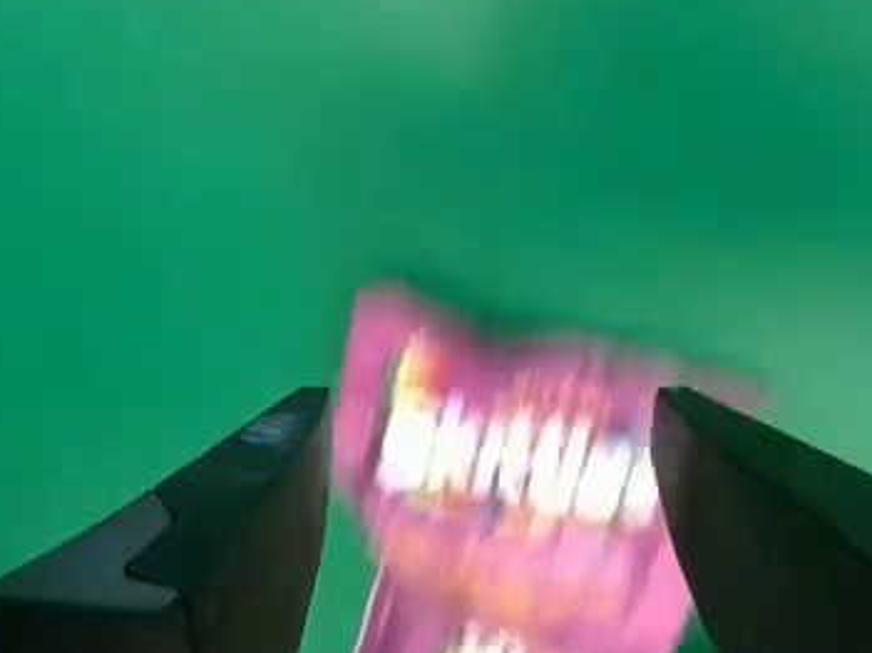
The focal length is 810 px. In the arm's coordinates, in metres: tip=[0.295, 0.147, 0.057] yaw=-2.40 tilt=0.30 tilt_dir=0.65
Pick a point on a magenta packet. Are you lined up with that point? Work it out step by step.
Magenta packet: pixel (530, 604)
Going straight down, the gripper lands at: (577, 289)
Gap right in the picture: about -0.004 m
Gap up in the picture: about -0.071 m
Picture right, in the arm's axes = (cos(yaw), sin(yaw)) = (cos(-2.40), sin(-2.40)) = (-0.737, -0.675)
Picture up, in the arm's axes = (-sin(yaw), cos(yaw)) = (0.675, -0.737)
Move = gap right * picture right + gap up * picture up = -0.004 * (-0.737, -0.675) + (-0.071) * (0.675, -0.737) = (-0.045, 0.055) m
Goal = tip + move = (0.295, 0.147) + (-0.045, 0.055) = (0.250, 0.202) m
Distance to move = sqrt((-0.045)^2 + 0.055^2) = 0.071 m
Lined up (within 0.02 m)? 0.071 >= 0.02, so no
